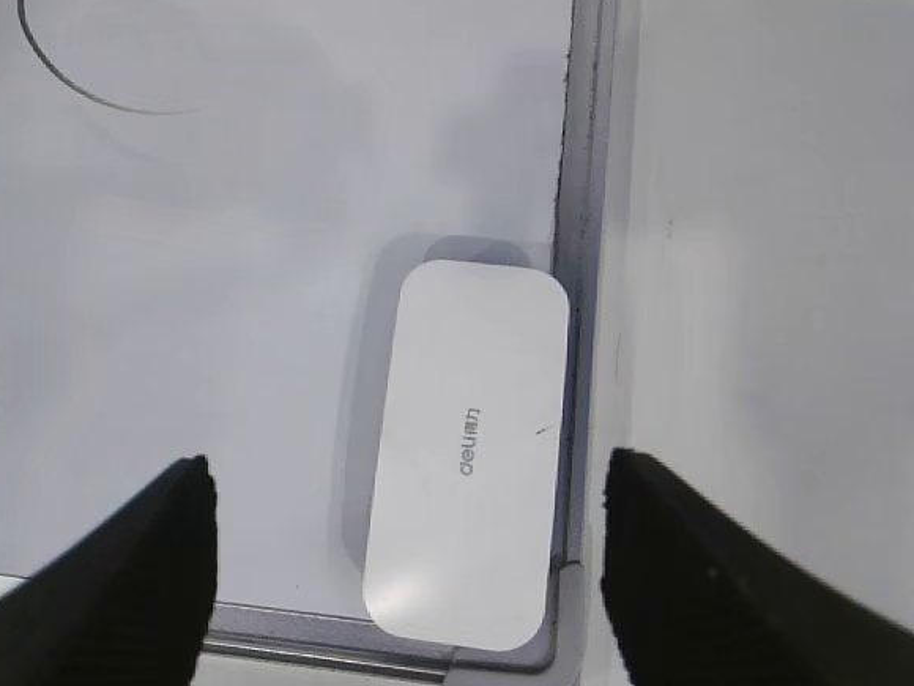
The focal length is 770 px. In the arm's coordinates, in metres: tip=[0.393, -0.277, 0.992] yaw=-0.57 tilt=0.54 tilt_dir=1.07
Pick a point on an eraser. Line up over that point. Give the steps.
Eraser: at (468, 453)
Spot straight below the gripper: (417, 464)
Error right in the image ≈ 0.018 m
Error up in the image ≈ 0.004 m
Image right, in the arm's axes = (cos(yaw), sin(yaw)) = (cos(-0.57), sin(-0.57)) = (0.842, -0.540)
Image up, in the arm's axes = (-sin(yaw), cos(yaw)) = (0.540, 0.842)
Move = error right × image right + error up × image up = 0.018 × (0.842, -0.540) + 0.004 × (0.540, 0.842) = (0.017, -0.006) m
Target = tip + move = (0.393, -0.277) + (0.017, -0.006) = (0.410, -0.283) m
Length of the move = √(0.017² + (-0.006)²) = 0.018 m
Lined up to begin with (within 0.02 m)? 0.018 < 0.02, so yes
